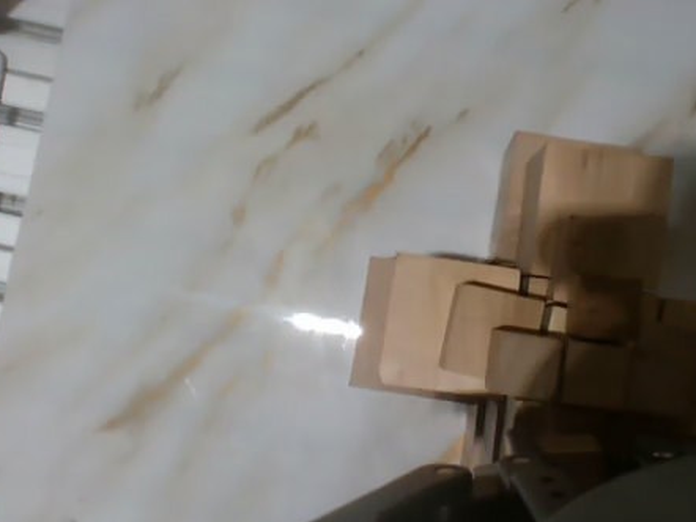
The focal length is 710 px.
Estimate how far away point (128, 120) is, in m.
0.372
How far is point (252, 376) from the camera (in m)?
0.371
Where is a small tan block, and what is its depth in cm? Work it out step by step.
Pixel: (523, 367)
Edges: (488, 360), (560, 369)
Size in pixels = √((560 - 488)² + (369 - 360)²) = 73 px
Actual size ≈ 2.2 cm
Depth = focal length × actual size / size in pixels = 710 × 2.2 / 73 = 21.4 cm
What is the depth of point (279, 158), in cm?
37.4
